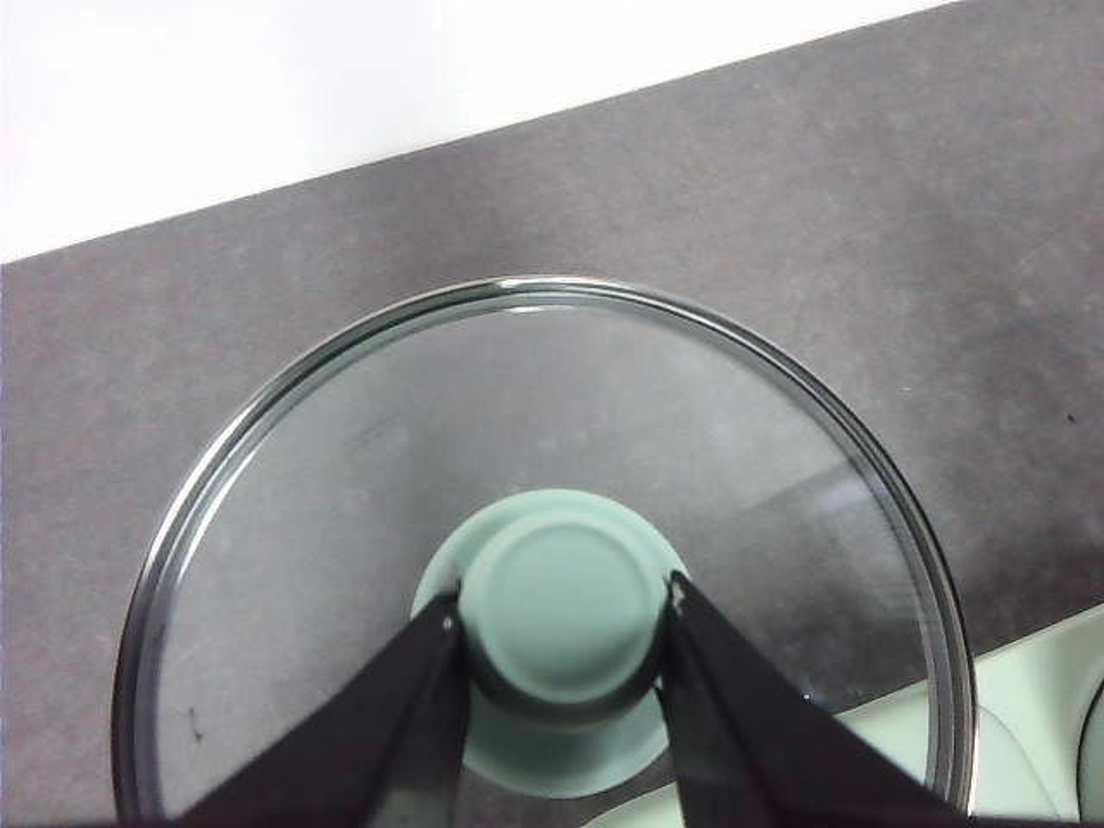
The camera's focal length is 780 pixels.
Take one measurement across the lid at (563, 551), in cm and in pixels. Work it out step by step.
Physical span: about 15.4 cm
Endpoints: (150, 551), (937, 551)
Apparent span = 937 - 150 = 787 px
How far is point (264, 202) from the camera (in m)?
0.46
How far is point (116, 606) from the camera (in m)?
0.37
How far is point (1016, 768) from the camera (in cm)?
26.2
